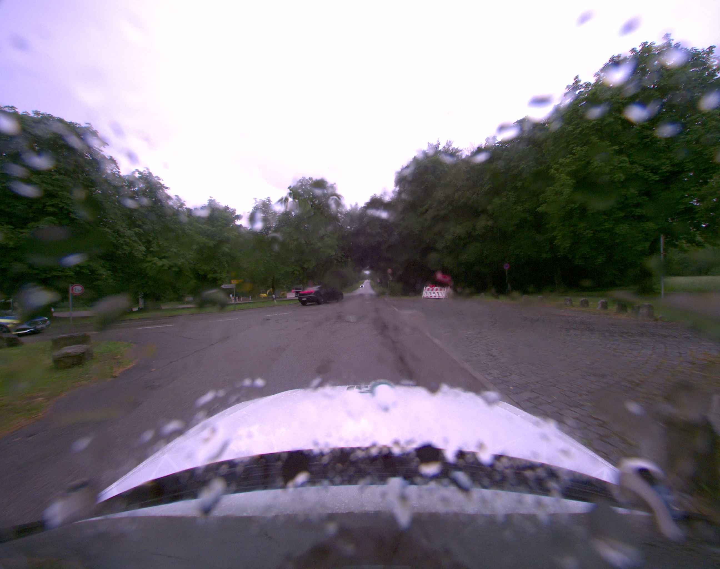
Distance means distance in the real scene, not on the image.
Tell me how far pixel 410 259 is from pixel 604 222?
1920 cm

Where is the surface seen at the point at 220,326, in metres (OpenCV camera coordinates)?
(-6.74, 1.98, 12.52)

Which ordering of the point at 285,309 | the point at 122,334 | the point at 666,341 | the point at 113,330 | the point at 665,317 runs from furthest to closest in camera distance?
the point at 285,309 → the point at 113,330 → the point at 122,334 → the point at 665,317 → the point at 666,341

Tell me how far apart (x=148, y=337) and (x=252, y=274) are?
28785mm

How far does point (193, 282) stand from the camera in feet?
110

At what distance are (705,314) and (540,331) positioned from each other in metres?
8.61

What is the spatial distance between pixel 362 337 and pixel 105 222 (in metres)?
27.4

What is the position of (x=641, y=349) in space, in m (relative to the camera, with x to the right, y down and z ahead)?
(5.68, 1.35, 5.53)

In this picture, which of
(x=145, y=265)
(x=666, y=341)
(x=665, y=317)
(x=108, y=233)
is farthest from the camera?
(x=145, y=265)

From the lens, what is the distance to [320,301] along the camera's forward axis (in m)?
22.6

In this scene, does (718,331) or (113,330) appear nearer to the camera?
(718,331)

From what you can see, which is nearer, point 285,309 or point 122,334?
point 122,334

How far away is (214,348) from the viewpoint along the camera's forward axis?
24.3 feet

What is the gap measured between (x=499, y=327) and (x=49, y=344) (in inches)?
611

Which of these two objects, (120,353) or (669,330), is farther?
(669,330)

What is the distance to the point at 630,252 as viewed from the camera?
1813 cm

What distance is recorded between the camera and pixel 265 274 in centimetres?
3640

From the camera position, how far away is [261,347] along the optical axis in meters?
7.06

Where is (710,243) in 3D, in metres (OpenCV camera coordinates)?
(27.02, -3.03, 21.05)

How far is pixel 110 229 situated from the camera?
2261 cm

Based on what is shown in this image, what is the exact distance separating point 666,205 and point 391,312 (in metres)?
19.9

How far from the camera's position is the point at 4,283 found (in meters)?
20.2

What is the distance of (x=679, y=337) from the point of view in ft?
22.3
